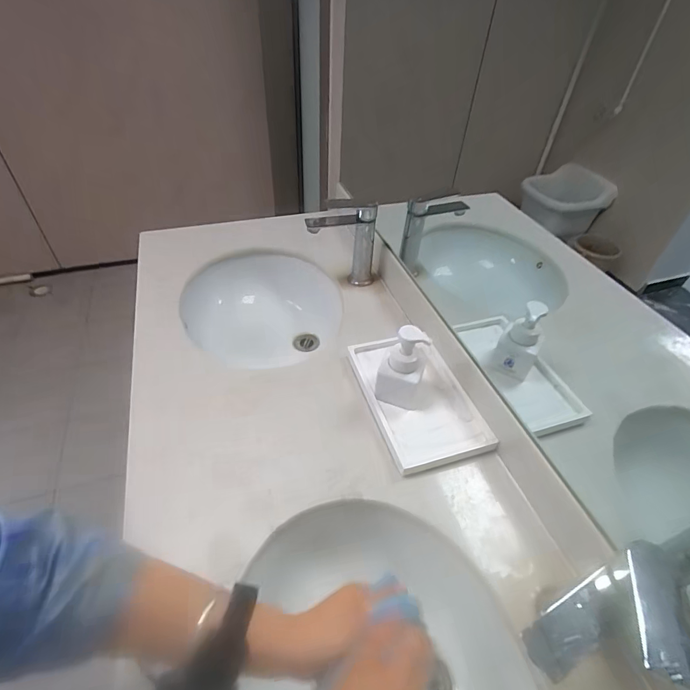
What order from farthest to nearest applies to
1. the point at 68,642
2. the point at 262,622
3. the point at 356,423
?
the point at 356,423 → the point at 262,622 → the point at 68,642

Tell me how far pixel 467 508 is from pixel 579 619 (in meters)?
0.23

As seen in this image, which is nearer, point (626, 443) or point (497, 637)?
point (497, 637)

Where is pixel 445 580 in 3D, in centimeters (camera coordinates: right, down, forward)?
(13.0, 30.5, 52.8)

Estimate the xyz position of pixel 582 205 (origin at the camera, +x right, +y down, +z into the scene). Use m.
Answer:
(1.440, -0.846, 2.469)

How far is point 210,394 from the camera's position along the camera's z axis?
0.71 m

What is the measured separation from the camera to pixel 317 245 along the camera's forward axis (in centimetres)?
119.3

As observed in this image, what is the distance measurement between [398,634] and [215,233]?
1012 mm

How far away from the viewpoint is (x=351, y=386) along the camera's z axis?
2.326 feet

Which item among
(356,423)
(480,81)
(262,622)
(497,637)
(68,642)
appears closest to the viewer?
(68,642)

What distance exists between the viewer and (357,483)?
23.05 inches

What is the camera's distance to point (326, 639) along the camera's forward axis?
0.33 metres

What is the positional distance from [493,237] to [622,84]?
1775 mm

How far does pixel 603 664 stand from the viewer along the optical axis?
1.464 ft

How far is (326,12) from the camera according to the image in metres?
0.75

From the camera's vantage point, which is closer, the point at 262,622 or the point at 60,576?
the point at 60,576

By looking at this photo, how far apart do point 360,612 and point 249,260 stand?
87.2 cm

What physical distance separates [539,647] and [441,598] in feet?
0.69

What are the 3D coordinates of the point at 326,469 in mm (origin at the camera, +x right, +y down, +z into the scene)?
(-28, 185, 606)

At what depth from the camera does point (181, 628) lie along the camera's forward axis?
321 mm

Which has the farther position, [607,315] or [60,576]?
[607,315]

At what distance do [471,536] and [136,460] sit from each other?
1.605ft

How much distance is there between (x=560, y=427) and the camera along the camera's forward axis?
656 millimetres
